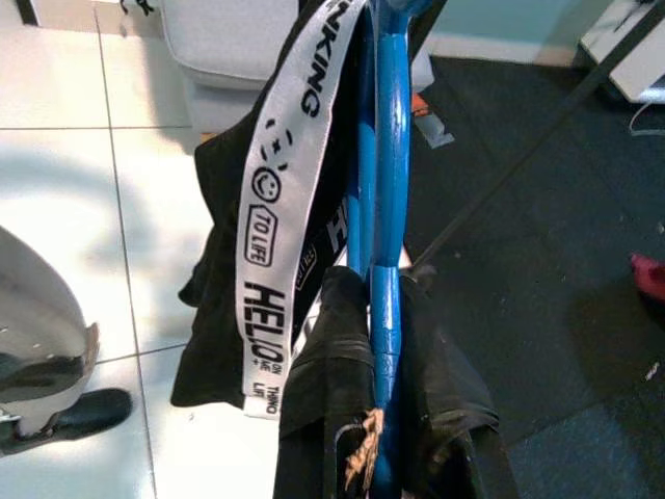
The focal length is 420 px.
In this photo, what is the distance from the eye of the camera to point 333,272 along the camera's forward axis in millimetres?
96

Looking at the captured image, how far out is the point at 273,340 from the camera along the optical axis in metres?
0.207

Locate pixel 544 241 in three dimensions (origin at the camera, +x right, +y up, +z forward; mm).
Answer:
(586, 12, 1164)

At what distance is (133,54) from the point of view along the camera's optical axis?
3.640ft

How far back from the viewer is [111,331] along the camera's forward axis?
752 mm

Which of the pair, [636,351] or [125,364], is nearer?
[125,364]

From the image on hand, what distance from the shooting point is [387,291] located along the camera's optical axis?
7.7 centimetres

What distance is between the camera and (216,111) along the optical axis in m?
0.775

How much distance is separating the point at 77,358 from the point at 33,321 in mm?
88

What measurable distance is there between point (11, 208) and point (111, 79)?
1.379 ft

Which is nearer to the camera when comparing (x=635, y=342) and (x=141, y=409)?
(x=141, y=409)

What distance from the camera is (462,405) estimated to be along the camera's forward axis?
0.062m

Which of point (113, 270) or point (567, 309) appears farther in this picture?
point (567, 309)

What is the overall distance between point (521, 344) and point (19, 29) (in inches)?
56.72

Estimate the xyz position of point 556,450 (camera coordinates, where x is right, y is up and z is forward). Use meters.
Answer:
(0.455, -0.418, 0.858)

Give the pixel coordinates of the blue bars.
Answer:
(383, 207)

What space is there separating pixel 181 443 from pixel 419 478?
738mm

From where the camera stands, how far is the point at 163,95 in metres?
1.069
